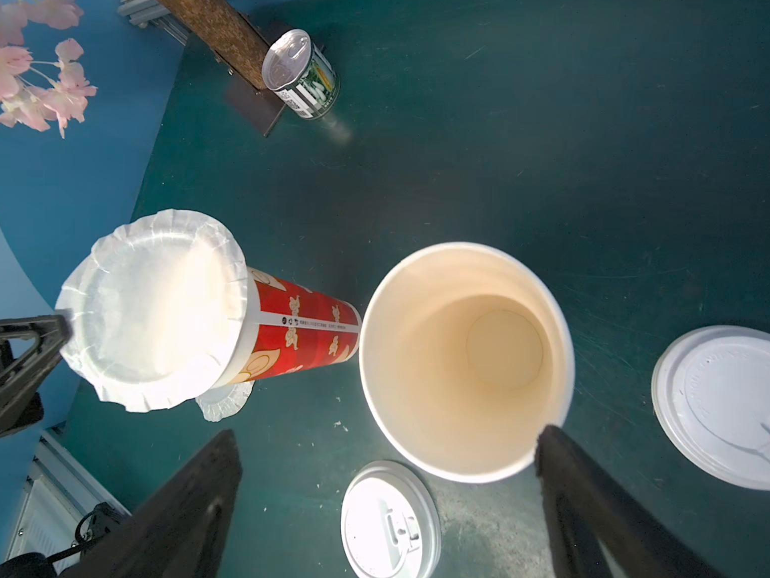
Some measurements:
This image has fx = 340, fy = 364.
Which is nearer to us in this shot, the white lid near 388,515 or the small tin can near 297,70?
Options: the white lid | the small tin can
the white lid
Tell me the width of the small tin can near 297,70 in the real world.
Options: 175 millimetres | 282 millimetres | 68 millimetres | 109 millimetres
68 millimetres
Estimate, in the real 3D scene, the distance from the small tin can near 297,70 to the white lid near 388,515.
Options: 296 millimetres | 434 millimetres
434 millimetres
